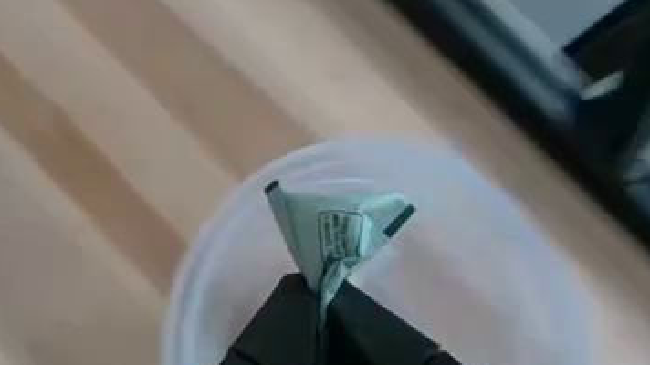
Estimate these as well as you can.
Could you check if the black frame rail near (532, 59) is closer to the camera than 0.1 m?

no

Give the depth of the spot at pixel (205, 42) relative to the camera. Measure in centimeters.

22.0 cm, roughly.

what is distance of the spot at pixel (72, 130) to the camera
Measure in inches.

7.7 in, roughly.

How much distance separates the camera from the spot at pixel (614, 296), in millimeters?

Maybe 237 mm.

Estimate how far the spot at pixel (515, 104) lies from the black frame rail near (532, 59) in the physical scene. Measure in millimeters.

Looks like 22 mm.

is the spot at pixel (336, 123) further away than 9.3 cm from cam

yes

